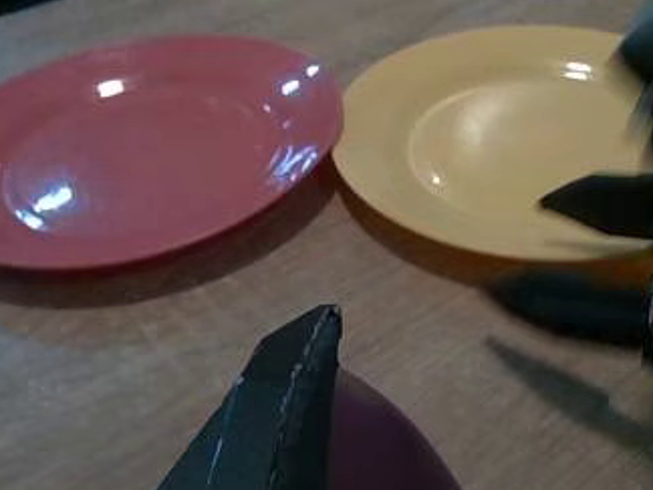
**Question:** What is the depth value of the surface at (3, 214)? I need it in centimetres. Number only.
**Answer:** 41.0

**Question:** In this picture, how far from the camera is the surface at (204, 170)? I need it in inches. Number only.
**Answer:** 16.6

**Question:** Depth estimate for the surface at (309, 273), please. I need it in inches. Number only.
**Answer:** 14.3

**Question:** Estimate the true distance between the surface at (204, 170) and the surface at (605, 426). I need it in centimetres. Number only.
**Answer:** 23.2

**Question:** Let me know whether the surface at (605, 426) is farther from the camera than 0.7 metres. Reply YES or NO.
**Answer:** NO

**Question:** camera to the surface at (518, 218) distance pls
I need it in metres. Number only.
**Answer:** 0.370

